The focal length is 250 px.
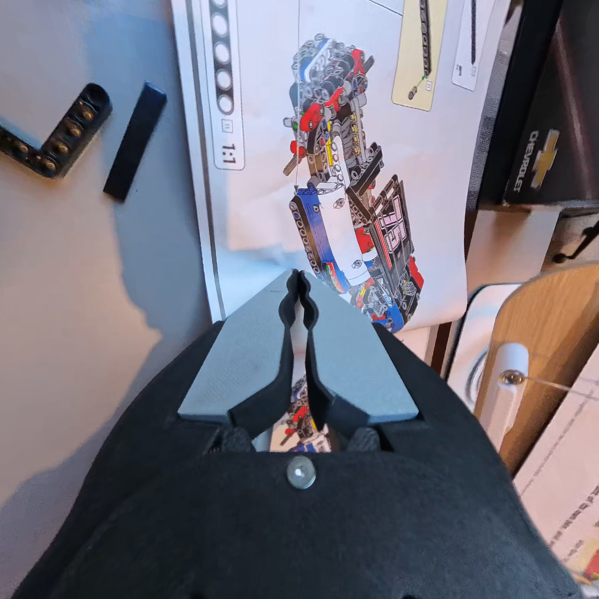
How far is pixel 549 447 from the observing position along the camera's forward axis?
17.9 cm

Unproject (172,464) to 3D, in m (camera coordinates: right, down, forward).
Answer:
(-0.027, 0.035, 0.054)

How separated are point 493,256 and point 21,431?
1.214 feet

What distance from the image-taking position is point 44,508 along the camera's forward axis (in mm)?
132

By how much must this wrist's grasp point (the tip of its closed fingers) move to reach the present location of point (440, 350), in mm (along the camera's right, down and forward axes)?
(147, 67, 108)

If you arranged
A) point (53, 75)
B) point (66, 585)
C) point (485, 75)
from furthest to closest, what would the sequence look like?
point (485, 75) → point (53, 75) → point (66, 585)

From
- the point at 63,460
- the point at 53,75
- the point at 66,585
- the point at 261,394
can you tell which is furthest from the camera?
the point at 63,460

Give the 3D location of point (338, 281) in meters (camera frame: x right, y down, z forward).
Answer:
(0.025, -0.011, 0.163)

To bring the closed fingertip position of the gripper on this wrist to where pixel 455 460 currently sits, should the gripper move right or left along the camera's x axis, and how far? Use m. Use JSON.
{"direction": "right", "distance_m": 0.035}

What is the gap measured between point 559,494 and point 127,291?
32.1 cm

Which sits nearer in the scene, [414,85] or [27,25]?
[27,25]

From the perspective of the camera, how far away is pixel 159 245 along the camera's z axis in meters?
0.12

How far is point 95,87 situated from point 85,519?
132mm

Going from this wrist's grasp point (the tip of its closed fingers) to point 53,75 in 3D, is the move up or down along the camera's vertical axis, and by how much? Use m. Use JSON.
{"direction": "up", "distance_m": 0.068}

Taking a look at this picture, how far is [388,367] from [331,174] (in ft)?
0.37

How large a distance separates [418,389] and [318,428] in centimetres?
14.7

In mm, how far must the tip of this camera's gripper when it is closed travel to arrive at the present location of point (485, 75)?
190

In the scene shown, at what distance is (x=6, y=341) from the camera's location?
0.349 feet

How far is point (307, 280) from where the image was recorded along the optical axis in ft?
0.40

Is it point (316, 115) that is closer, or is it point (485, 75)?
point (316, 115)

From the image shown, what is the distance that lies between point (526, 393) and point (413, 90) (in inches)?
8.57

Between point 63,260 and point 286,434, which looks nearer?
point 63,260

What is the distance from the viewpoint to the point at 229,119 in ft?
0.38

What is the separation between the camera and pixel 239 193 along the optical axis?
12.5 centimetres

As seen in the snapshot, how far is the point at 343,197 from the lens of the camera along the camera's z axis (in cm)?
15.0

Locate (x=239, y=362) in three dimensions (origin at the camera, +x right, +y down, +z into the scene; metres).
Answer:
(-0.019, 0.020, 0.079)

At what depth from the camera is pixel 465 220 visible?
0.716ft
